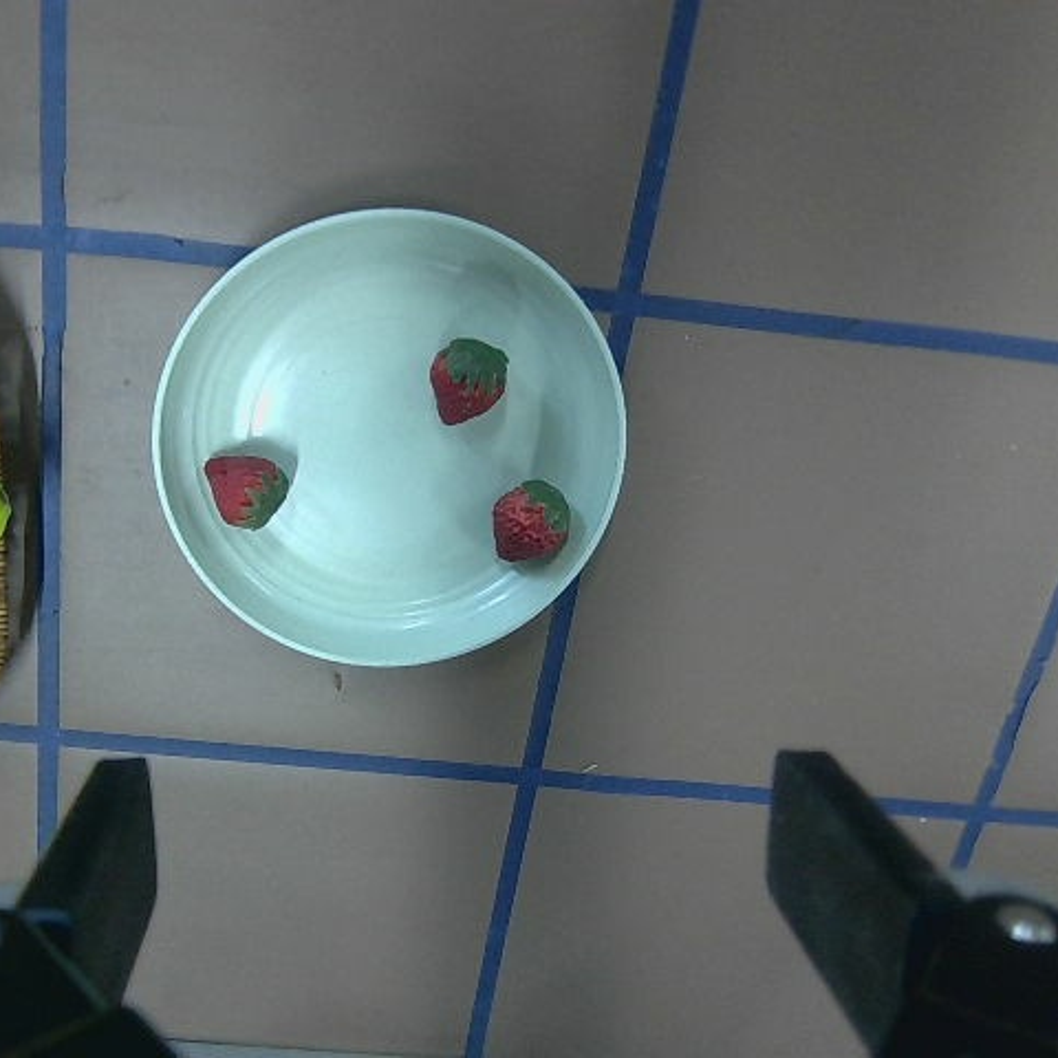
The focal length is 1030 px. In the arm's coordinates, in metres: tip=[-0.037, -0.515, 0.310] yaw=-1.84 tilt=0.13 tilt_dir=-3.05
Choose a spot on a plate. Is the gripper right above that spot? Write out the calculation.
Plate: pixel (369, 331)
Spot straight below the gripper: (394, 391)
Offset right in the picture ≈ -0.009 m
Offset up in the picture ≈ 0.026 m
Picture right, in the arm's axes = (cos(yaw), sin(yaw)) = (cos(-1.84), sin(-1.84)) = (-0.266, -0.964)
Picture up, in the arm's axes = (-sin(yaw), cos(yaw)) = (0.964, -0.266)
Move = offset right × picture right + offset up × picture up = -0.009 × (-0.266, -0.964) + 0.026 × (0.964, -0.266) = (0.027, 0.002) m
New position = tip + move = (-0.037, -0.515) + (0.027, 0.002) = (-0.010, -0.513) m
Length of the move = √(0.027² + 0.002²) = 0.027 m
Lined up (within 0.02 m)? 0.027 ≥ 0.02, so no
